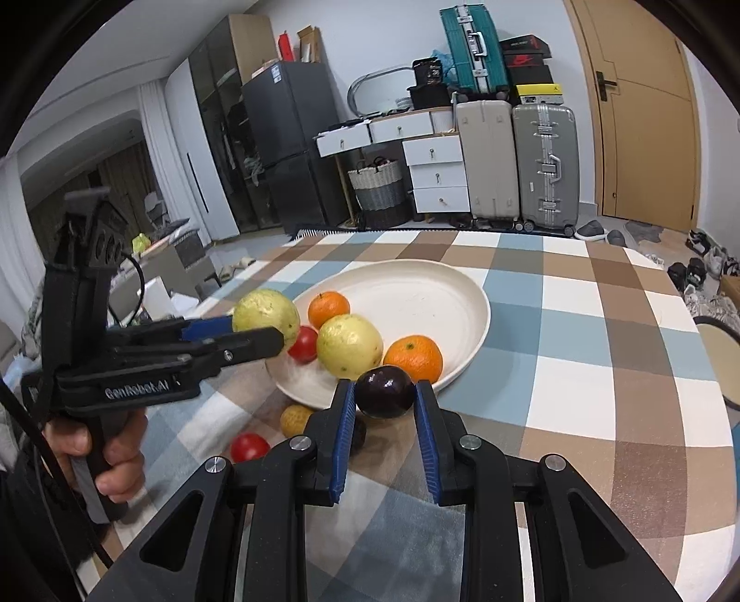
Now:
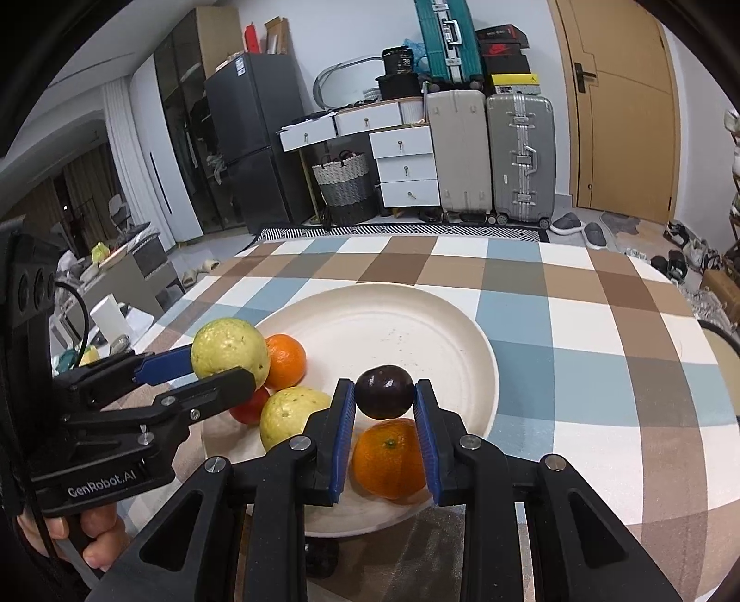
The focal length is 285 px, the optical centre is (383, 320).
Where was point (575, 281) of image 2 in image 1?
[570, 265]
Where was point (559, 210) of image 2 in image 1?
[583, 218]
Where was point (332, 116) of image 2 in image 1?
[366, 124]
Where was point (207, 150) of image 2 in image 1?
[244, 152]
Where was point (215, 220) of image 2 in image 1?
[251, 220]
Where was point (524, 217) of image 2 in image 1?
[550, 224]
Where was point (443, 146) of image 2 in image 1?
[472, 155]
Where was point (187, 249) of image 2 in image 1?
[223, 247]
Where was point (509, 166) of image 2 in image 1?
[535, 174]
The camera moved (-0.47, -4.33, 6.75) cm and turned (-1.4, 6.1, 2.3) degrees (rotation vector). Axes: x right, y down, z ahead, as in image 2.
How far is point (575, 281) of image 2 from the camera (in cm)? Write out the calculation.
In image 1: (570, 265)
Lens distortion: too large to triangulate
Depth by eye ≈ 24.4 cm
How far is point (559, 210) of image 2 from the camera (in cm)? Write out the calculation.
In image 1: (583, 218)
Lens distortion: too large to triangulate
Depth by eye ≈ 164.3 cm
